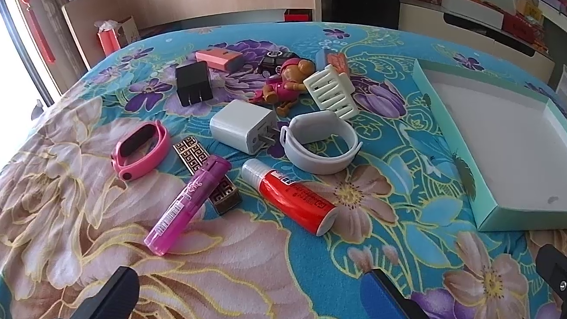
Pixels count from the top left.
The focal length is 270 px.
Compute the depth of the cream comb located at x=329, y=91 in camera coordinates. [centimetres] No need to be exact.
About 21 centimetres

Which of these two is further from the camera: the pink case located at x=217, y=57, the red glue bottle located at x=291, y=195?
The pink case

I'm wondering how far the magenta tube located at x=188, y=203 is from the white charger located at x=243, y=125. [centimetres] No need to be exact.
About 8 centimetres

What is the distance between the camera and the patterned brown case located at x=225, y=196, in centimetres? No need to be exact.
About 18 centimetres

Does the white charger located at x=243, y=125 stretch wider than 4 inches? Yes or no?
No

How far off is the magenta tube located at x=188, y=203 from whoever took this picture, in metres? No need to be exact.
About 0.17 metres

